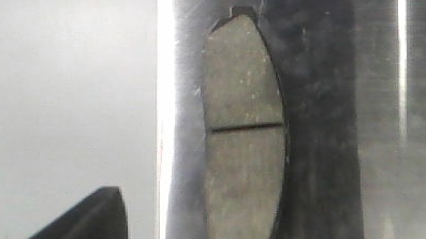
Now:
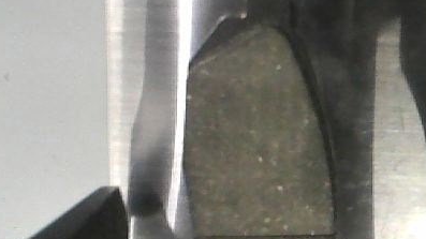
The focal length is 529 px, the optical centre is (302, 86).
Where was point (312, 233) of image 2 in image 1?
[272, 121]
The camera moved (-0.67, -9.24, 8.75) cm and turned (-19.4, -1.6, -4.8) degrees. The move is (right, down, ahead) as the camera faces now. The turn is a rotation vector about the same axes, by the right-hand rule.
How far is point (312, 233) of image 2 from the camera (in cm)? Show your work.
In image 1: (272, 121)
Lens distortion: small
Corrected for the turn = (272, 121) rotated by (19.4, 1.6, 4.8) degrees = (291, -64)
Disparity in y = -64 - 233 = -297 px
Pixels from centre = -64 - 86 = -150 px
Depth = (focal length * move down - pixels from centre * move ahead) / disparity = (529 * (-9.24) - (-150) * 8.75) / (-297) = (-4887.96 - (-1312.5)) / (-297) = -3575.46 / (-297) = 12.0 cm
